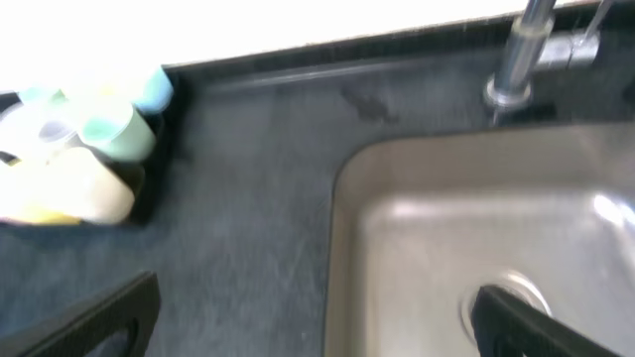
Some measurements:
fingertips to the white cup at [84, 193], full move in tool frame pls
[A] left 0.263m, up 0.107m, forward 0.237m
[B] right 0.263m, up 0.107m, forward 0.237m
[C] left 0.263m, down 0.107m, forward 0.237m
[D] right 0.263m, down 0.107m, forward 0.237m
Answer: [C] left 0.263m, down 0.107m, forward 0.237m
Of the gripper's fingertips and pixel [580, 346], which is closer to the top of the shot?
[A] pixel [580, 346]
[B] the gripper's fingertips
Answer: [B] the gripper's fingertips
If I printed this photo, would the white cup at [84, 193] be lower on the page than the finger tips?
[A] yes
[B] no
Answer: [B] no
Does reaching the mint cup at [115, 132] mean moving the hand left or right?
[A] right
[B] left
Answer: [B] left
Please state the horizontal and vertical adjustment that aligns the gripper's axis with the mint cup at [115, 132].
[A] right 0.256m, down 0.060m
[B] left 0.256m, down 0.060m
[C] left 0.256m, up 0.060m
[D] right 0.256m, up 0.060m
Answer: [B] left 0.256m, down 0.060m
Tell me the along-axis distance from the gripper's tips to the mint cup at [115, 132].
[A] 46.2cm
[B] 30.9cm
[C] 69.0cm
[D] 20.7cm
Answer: [B] 30.9cm
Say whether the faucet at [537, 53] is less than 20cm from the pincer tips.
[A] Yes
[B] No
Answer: [B] No
